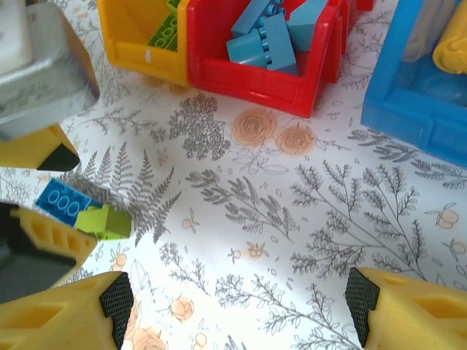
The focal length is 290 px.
To stop the blue brick located at (303, 17) from being pushed sideways into the blue lego located at (62, 200), which side of the blue brick located at (303, 17) should a stopper go on, left or right, as the camera sees it? Left.
Printed on a clear overhead transparency and flipped over, which side of the blue brick located at (303, 17) would the blue lego located at (62, 200) show up on, right or left? Right.
